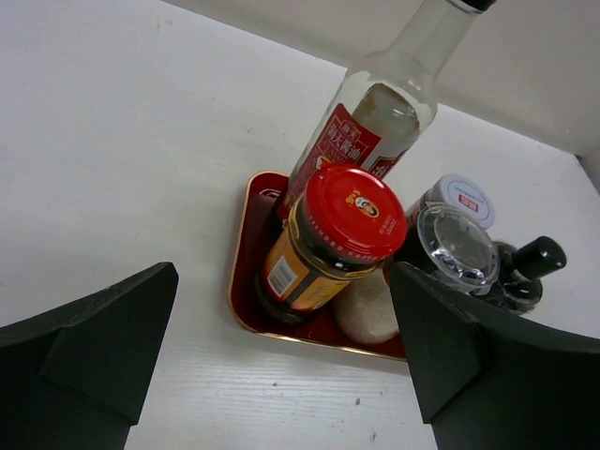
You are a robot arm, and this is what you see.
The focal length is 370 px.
Relative to the camera, the tall bottle near column 375, row 122 sits at a depth of 221 mm.
The red-capped jar near column 342, row 234 is farther from the camera than point column 53, row 385 by 118 mm.
Of point column 395, row 105 and point column 155, row 112, the shallower in depth is point column 395, row 105.
The z-distance from the camera to point column 342, row 245 is 193 mm.
Looking through the camera, point column 298, row 187 is about 289 mm away.
As for point column 509, row 239 and point column 547, row 66, the farther away is point column 547, row 66.
As the crow flies, the red-capped jar near column 342, row 234 to point column 395, row 105 is 87 mm.
The distance of point column 547, row 66 from point column 342, row 245 is about 628 mm.
